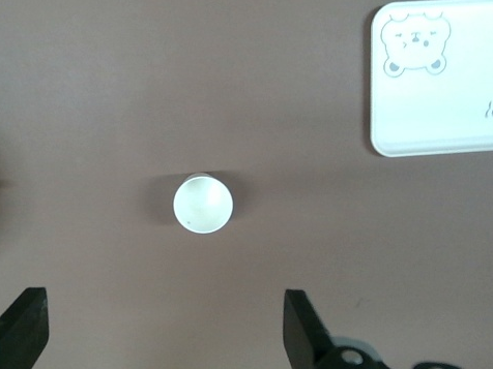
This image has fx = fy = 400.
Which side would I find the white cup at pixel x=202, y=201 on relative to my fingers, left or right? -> Right, I think.
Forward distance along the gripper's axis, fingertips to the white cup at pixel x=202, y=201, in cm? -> 40.8 centimeters along the approach axis.
